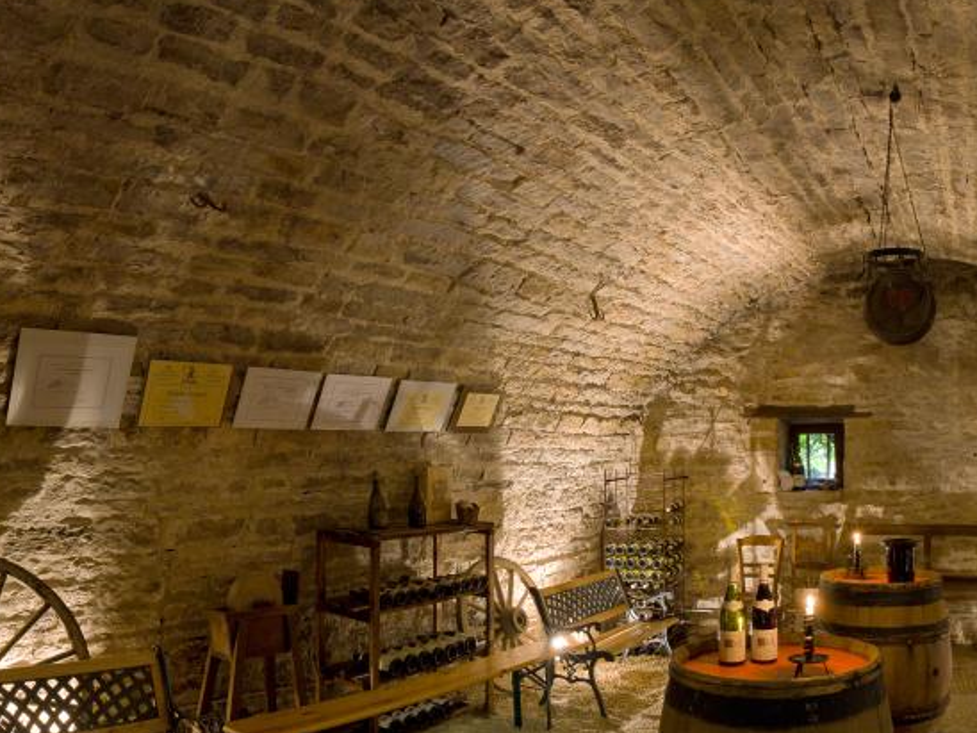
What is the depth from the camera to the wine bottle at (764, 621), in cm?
311.1
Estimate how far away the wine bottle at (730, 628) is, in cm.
303.9
